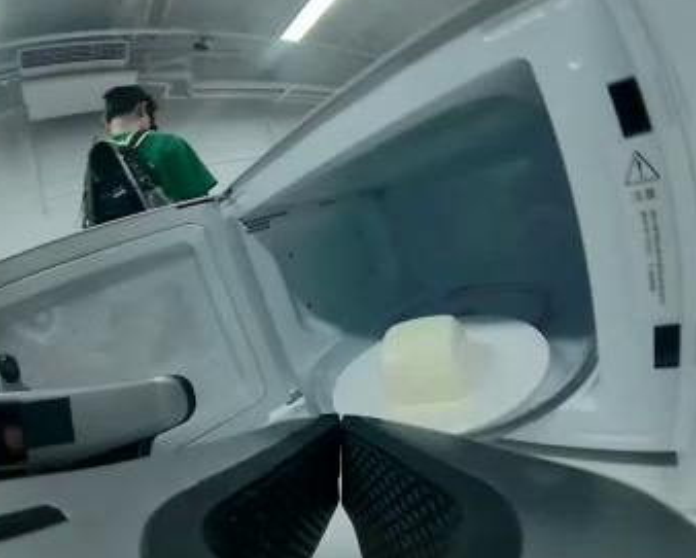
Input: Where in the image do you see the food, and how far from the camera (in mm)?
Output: 427,365, 187 mm
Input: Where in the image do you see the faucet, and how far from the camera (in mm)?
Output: I can't see the faucet here.
